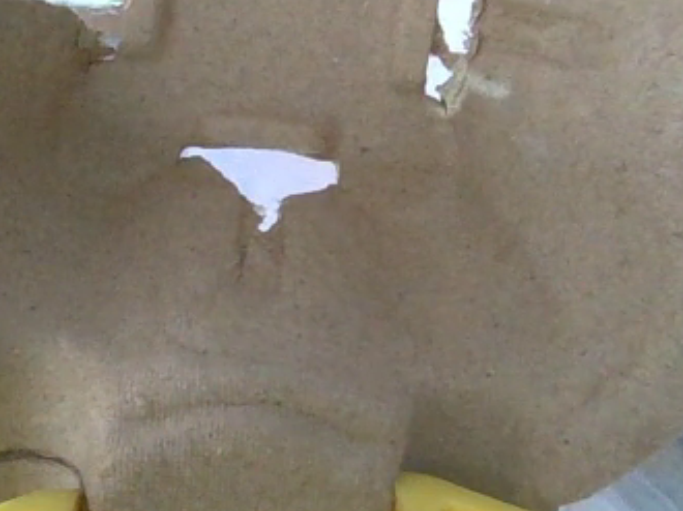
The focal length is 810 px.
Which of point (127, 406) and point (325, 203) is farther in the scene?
point (325, 203)

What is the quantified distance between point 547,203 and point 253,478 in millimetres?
46

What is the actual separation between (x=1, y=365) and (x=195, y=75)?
0.044 m

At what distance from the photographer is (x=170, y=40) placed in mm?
101

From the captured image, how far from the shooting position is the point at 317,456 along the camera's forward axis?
3.33 inches

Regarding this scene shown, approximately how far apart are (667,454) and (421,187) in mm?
379

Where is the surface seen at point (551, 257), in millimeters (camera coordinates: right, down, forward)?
(24, 0, 98)

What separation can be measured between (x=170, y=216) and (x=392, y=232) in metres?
0.028

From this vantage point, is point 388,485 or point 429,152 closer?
point 388,485

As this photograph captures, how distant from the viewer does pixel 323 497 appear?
0.280 ft

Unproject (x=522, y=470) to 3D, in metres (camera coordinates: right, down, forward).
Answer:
(0.020, 0.024, 0.096)

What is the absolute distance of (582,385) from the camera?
9.4cm

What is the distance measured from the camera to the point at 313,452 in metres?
0.085

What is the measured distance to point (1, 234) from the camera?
90mm

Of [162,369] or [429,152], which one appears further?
[429,152]

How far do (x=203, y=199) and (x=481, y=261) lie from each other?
0.116 feet

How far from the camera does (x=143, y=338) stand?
0.088 meters

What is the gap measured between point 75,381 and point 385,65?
0.055 metres

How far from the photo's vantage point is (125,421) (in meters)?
0.083

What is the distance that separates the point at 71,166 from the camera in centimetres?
9.9

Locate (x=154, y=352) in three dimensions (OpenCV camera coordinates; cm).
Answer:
(-2.0, 1.1, 8.6)
